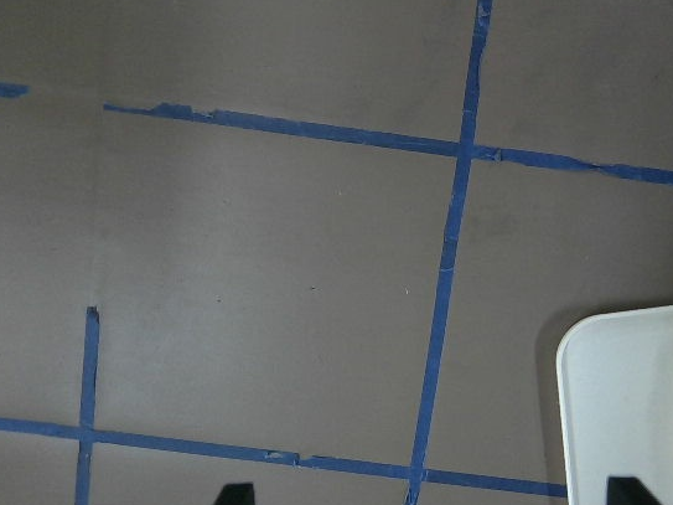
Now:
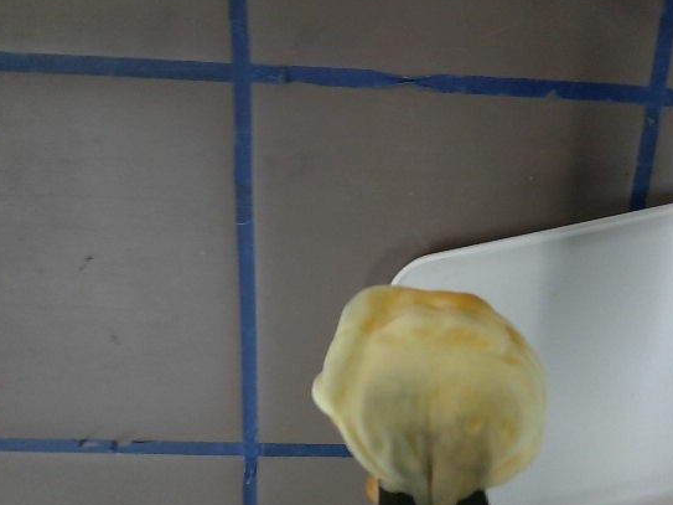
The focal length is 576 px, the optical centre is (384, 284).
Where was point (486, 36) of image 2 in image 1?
[661, 138]
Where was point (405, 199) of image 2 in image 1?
[583, 261]
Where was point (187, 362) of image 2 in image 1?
[378, 387]
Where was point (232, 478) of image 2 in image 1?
[397, 500]
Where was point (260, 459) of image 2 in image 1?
[423, 484]
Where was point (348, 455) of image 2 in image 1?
[502, 488]
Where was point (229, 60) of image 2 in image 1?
[457, 140]
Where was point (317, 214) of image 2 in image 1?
[508, 267]
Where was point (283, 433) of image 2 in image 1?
[449, 461]
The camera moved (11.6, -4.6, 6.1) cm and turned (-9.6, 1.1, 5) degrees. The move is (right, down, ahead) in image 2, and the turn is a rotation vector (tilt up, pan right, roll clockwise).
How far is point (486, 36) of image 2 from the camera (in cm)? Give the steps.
Same point in image 1: (661, 138)
Lens distortion: small
Without the rotation = (661, 138) rotated by (9.6, -1.1, -5) degrees = (646, 7)
Parallax in x = 646 − 486 = 160 px
Pixels from centre = 646 − 384 = 262 px
Depth = (focal length × move right − pixels from centre × move ahead) ÷ parallax = (576 × 11.6 − 262 × 6.1) ÷ 160 = (6681.6 − 1598.2) ÷ 160 = 5083.4 ÷ 160 = 31.8 cm
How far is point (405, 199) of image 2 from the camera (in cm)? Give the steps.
Same point in image 1: (583, 261)
Lens distortion: small
Without the rotation = (583, 261) rotated by (9.6, -1.1, -5) degrees = (568, 146)
Parallax in x = 568 − 405 = 163 px
Pixels from centre = 568 − 384 = 184 px
Depth = (focal length × move right − pixels from centre × move ahead) ÷ parallax = (576 × 11.6 − 184 × 6.1) ÷ 163 = (6681.6 − 1122.4) ÷ 163 = 5559.2 ÷ 163 = 34.1 cm
